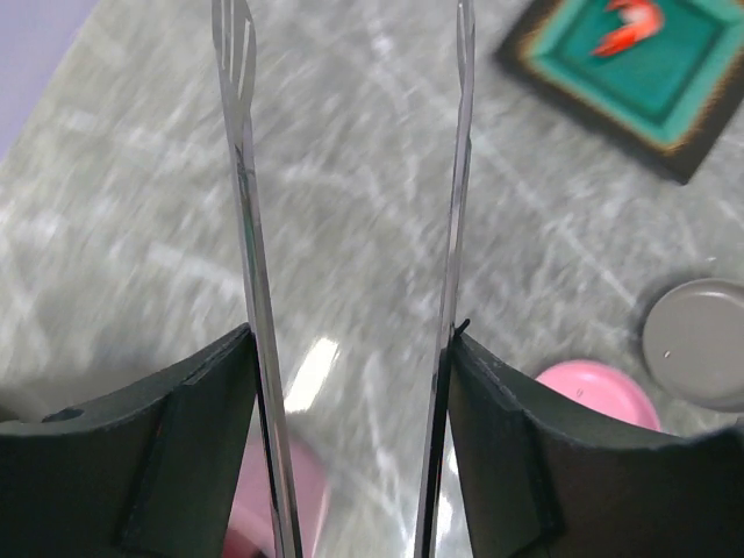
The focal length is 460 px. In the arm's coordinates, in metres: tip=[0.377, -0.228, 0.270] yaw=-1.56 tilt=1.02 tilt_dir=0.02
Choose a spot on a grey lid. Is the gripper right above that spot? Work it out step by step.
Grey lid: at (693, 331)
Where the gripper would land: (370, 342)
Offset right in the picture ≈ 0.282 m
Offset up in the picture ≈ 0.011 m
Picture right, in the arm's axes = (cos(yaw), sin(yaw)) = (cos(-1.56), sin(-1.56)) = (0.011, -1.000)
Picture up, in the arm's axes = (-sin(yaw), cos(yaw)) = (1.000, 0.011)
Move = offset right · picture right + offset up · picture up = 0.282 · (0.011, -1.000) + 0.011 · (1.000, 0.011) = (0.014, -0.282) m
Target = tip + move = (0.377, -0.228) + (0.014, -0.282) = (0.391, -0.510) m
Length of the move = √(0.014² + (-0.282)²) = 0.282 m
Lined up (within 0.02 m)? 0.282 ≥ 0.02, so no
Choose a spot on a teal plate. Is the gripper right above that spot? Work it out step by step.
Teal plate: at (667, 93)
Where the gripper would land: (370, 342)
Offset right in the picture ≈ 0.270 m
Offset up in the picture ≈ 0.228 m
Picture right, in the arm's axes = (cos(yaw), sin(yaw)) = (cos(-1.56), sin(-1.56)) = (0.011, -1.000)
Picture up, in the arm's axes = (-sin(yaw), cos(yaw)) = (1.000, 0.011)
Move = offset right · picture right + offset up · picture up = 0.270 · (0.011, -1.000) + 0.228 · (1.000, 0.011) = (0.231, -0.267) m
Target = tip + move = (0.377, -0.228) + (0.231, -0.267) = (0.608, -0.495) m
Length of the move = √(0.231² + (-0.267)²) = 0.353 m
Lined up (within 0.02 m)? 0.353 ≥ 0.02, so no
